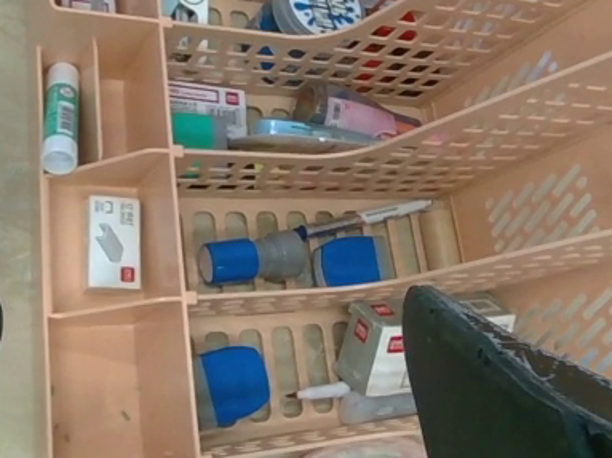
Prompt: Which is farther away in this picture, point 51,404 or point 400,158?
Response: Point 400,158

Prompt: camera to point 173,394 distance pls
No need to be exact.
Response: Approximately 36 centimeters

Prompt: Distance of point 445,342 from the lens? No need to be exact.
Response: Approximately 13 centimeters

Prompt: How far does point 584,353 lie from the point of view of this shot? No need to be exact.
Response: Approximately 45 centimeters

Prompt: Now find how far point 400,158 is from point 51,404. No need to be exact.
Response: Approximately 25 centimeters

